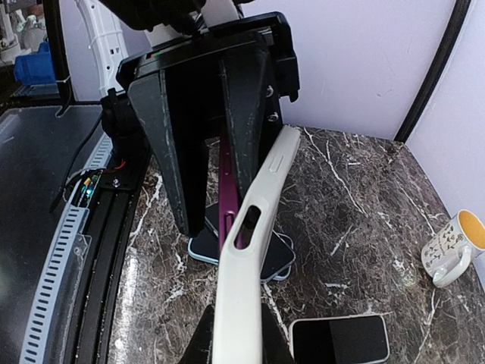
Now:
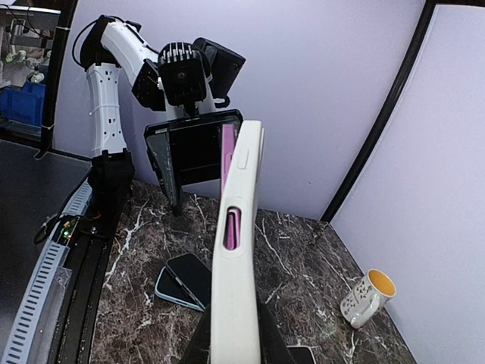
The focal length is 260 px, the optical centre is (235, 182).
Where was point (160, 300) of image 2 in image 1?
[195, 262]
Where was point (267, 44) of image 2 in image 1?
out of view
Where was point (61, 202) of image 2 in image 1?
[83, 156]
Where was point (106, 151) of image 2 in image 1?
[113, 89]
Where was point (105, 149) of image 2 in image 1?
[111, 87]
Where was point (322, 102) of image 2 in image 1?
out of view
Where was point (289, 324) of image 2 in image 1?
[360, 282]
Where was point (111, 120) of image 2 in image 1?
[113, 51]
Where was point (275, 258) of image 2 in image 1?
[343, 191]
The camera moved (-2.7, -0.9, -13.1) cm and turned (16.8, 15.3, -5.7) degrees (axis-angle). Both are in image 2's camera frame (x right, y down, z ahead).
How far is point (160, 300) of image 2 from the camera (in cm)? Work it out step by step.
Match in image 1: (195, 262)
Lens distortion: too large to triangulate
Depth by eye: about 41.3 cm
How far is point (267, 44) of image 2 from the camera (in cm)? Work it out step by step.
Match in image 1: out of view, so can't triangulate
Depth by eye: about 64.0 cm
